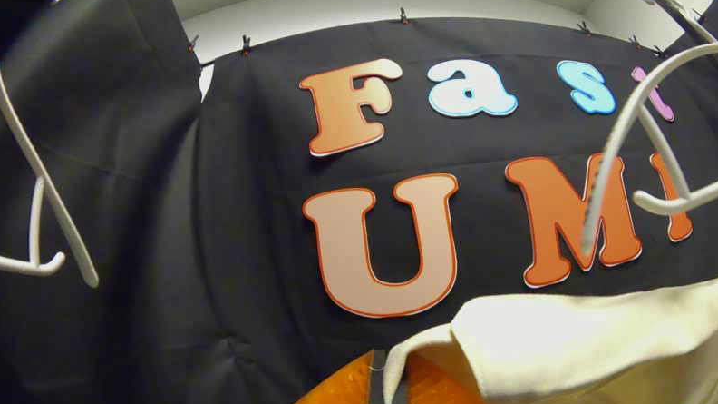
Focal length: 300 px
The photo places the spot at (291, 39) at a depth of 82.3 cm.
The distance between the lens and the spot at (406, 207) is 57.8 cm.
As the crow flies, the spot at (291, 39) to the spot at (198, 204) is 66.9 cm.
